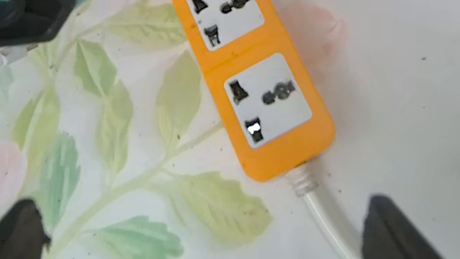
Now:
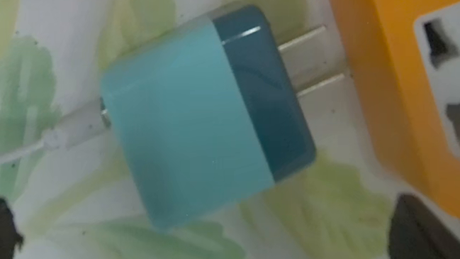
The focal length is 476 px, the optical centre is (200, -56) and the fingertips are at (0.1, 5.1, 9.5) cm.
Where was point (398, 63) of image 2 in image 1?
[218, 104]
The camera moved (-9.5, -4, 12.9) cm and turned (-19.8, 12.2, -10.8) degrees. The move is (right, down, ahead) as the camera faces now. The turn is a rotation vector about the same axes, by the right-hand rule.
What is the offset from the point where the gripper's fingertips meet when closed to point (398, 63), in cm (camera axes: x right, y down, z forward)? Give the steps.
Same point in image 1: (218, 104)
Lens distortion: small
Without the rotation = (218, 104) rotated by (19.8, -12.2, 10.8) degrees = (103, -73)
Parallax in x = 103 − 398 = -295 px
Pixels from centre = 103 − 200 = -97 px
Depth = (focal length × move right − pixels from centre × move ahead) / parallax = (476 × (-9.5) − (-97) × 12.9) / (-295) = (-4522 − (-1251.3)) / (-295) = -3270.7 / (-295) = 11.1 cm
Right of the camera ≈ 4.6 cm
Down from the camera ≈ 2.6 cm
Offset = (right, down, depth) − fingertips = (4.6, 2.6, 11.1) − (0.1, 5.1, 9.5) = (4.5, -2.5, 1.6) cm
Between the fingers? no
